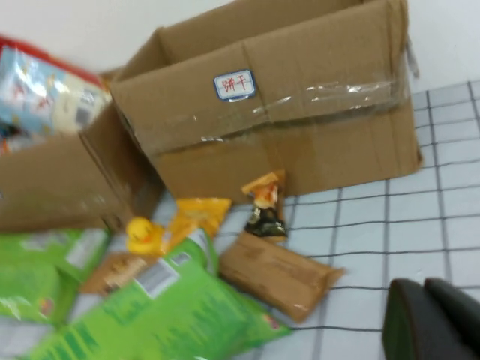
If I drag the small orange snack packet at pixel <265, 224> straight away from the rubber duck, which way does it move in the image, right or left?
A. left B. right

B.

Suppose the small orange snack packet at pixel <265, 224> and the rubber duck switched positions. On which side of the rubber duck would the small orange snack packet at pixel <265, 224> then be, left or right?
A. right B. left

B.

